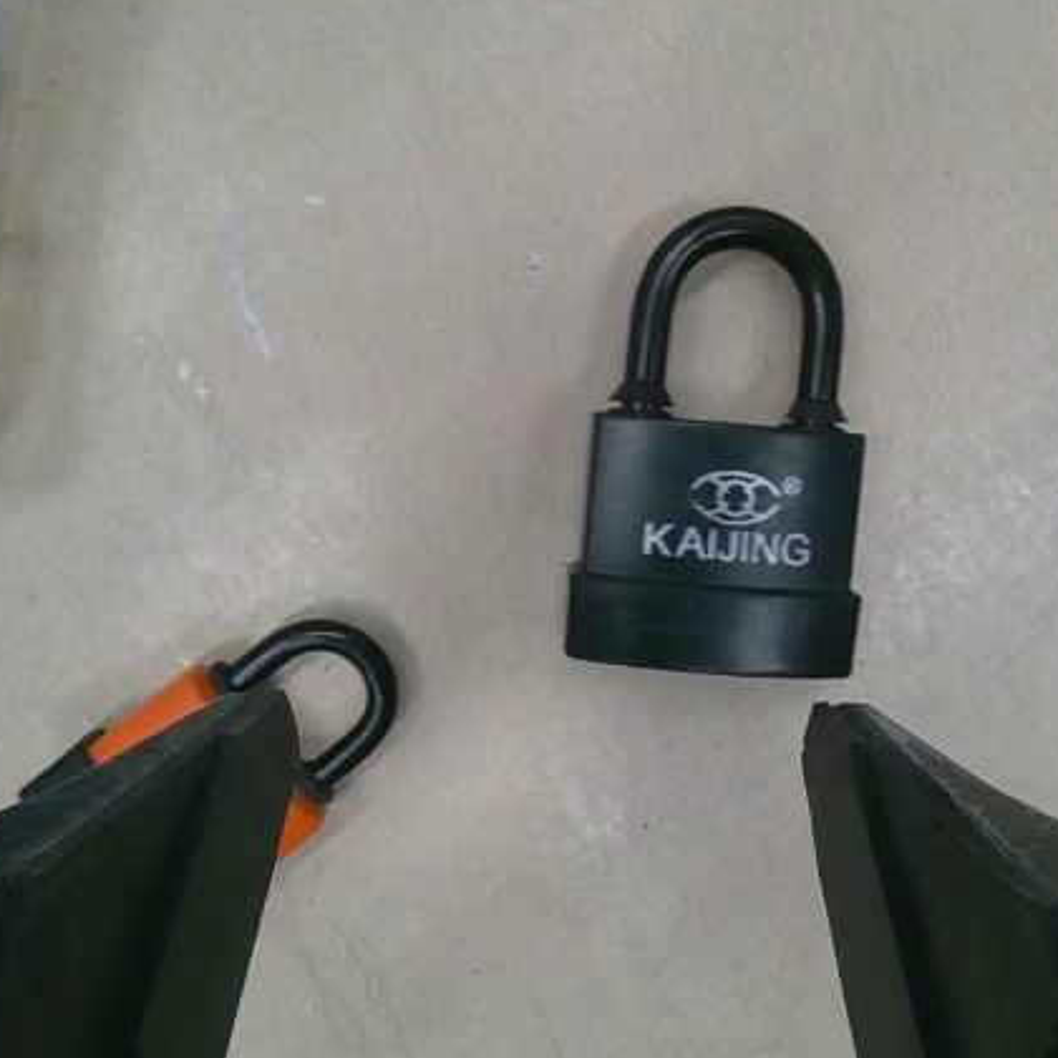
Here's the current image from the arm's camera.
**Rotate the picture so its right edge becomes the top. Is the orange padlock located at (308, 636) now below or above the black padlock located at (724, 502)?
A. above
B. below**
B. below

**If the arm must grab whichever item is horizontally nearer the right edge of the image, which does it take, the black padlock located at (724, 502) or the orange padlock located at (308, 636)?
A. the black padlock
B. the orange padlock**
A. the black padlock

